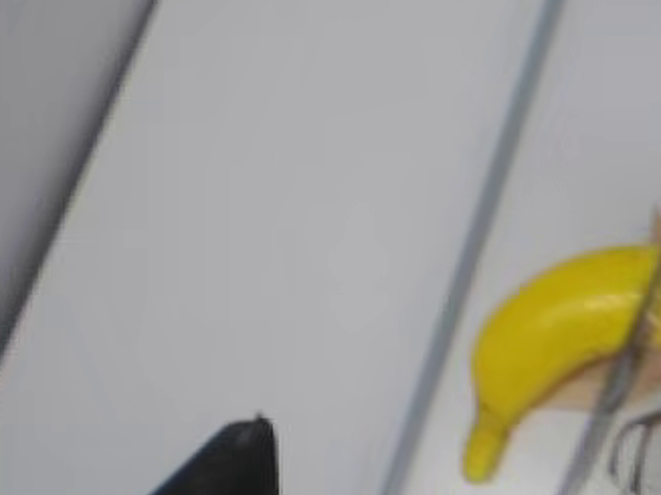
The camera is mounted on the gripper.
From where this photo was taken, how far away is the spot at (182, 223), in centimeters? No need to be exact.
The depth is 44 cm.
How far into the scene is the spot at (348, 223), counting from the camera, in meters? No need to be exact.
Estimated at 0.40 m.
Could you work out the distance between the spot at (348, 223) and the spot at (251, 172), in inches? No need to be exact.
Somewhere around 2 in.
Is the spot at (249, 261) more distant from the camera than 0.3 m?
Yes
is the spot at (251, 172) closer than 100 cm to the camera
Yes
